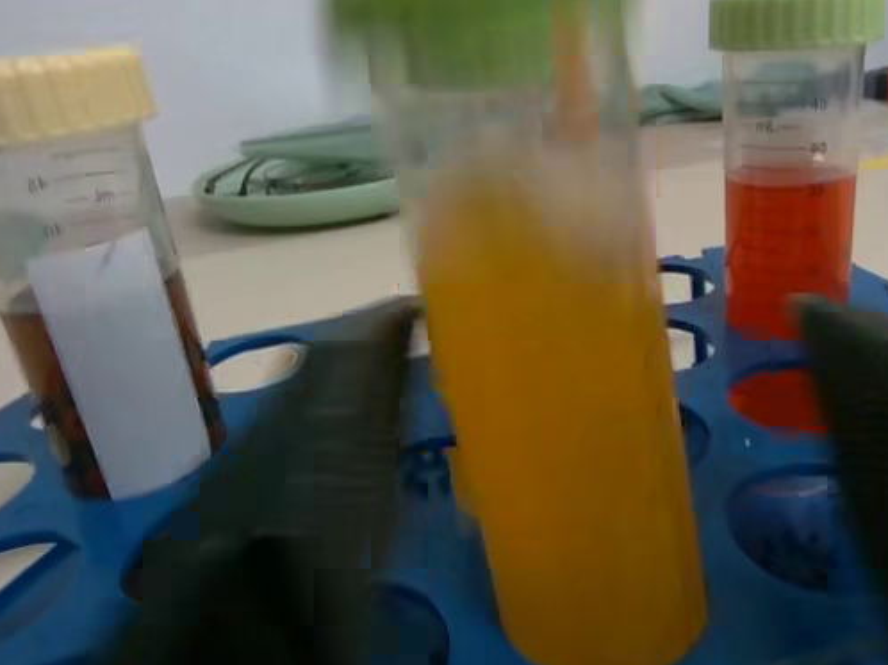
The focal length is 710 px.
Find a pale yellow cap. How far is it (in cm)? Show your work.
Pixel: (32, 98)
Endpoints: (57, 56), (64, 136)
Span in pixels = √((64 − 57)² + (136 − 56)²) = 80 px
Real span ≈ 1.3 cm
Distance = focal length × real span ÷ span in pixels = 710 × 1.3 ÷ 80 = 11.5 cm
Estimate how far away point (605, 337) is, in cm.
7.8
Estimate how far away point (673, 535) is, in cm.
8.8
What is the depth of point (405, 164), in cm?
7.9
